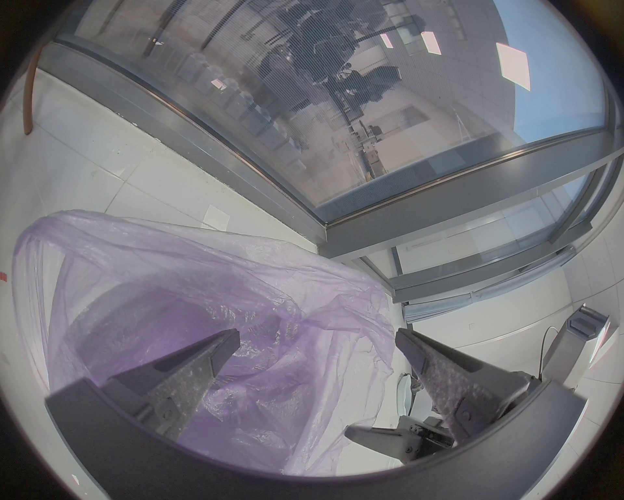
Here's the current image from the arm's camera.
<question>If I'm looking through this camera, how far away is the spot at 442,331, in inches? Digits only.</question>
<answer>76.6</answer>
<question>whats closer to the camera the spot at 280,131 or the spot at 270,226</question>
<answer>spot at 280,131</answer>
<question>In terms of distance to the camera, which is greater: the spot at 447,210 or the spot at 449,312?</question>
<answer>spot at 449,312</answer>
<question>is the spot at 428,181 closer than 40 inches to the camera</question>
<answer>Yep</answer>
